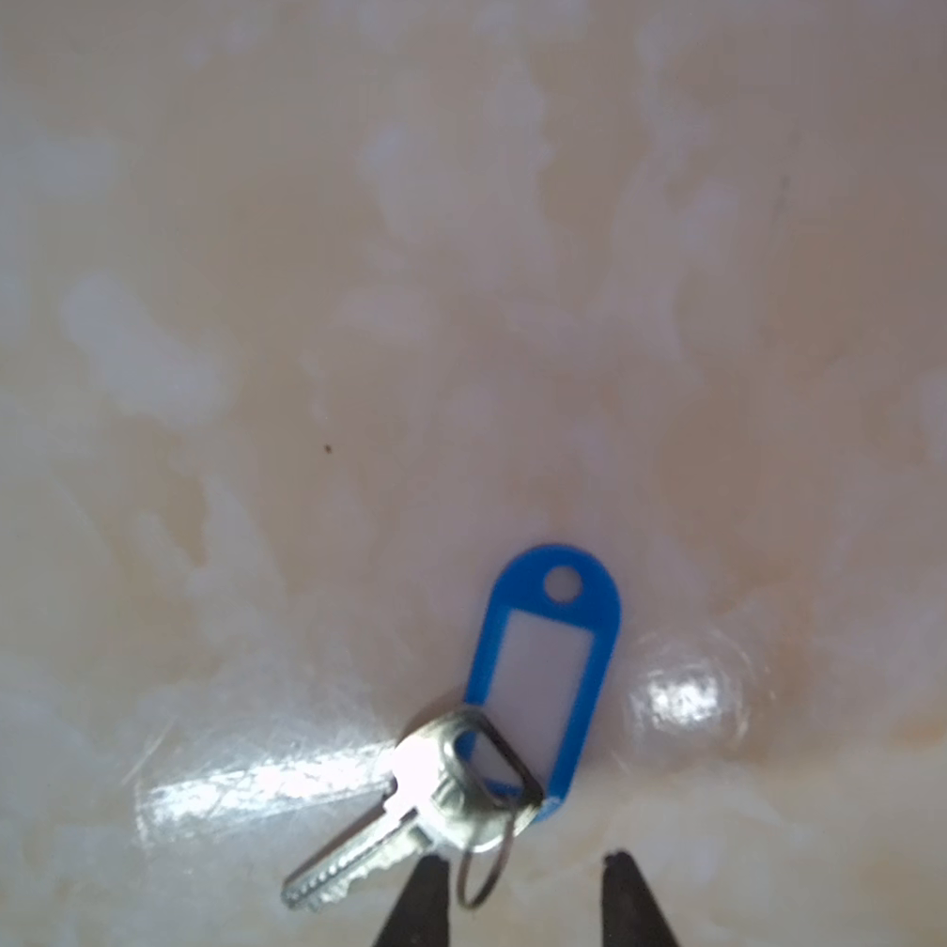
Q1. Right or left — which way should the gripper go to line up with the keys at <368, 849>?
A1. left

Q2. The keys at <368, 849> stays where it is. Does the blue tag at <548, 667> need to be moved left or right to reach it?
A2. left

Q3. Given the keys at <368, 849>, is the blue tag at <548, 667> down or up from it in the picture?
A3. up

